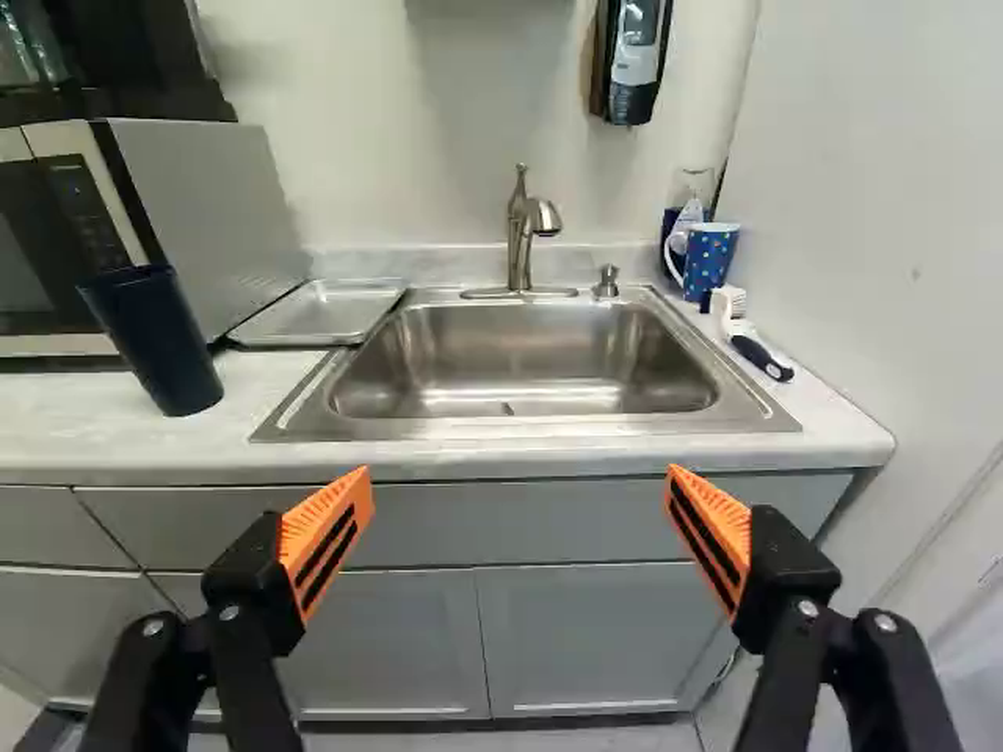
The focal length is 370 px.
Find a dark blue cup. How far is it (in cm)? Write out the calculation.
Pixel: (157, 342)
Edge pixels: (119, 267), (187, 415)
Size in the image = √((187 - 119)² + (415 - 267)²) = 163 px
True size ≈ 18.7 cm
Depth = focal length × true size / size in the image = 370 × 18.7 / 163 = 42.4 cm
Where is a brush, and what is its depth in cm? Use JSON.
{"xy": [754, 348], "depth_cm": 55.5}
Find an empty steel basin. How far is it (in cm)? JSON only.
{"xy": [524, 373], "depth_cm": 86.6}
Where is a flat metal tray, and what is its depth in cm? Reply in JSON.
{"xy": [323, 315], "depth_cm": 73.7}
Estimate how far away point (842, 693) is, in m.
0.10
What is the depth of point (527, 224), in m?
0.69
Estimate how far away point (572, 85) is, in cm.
72.8
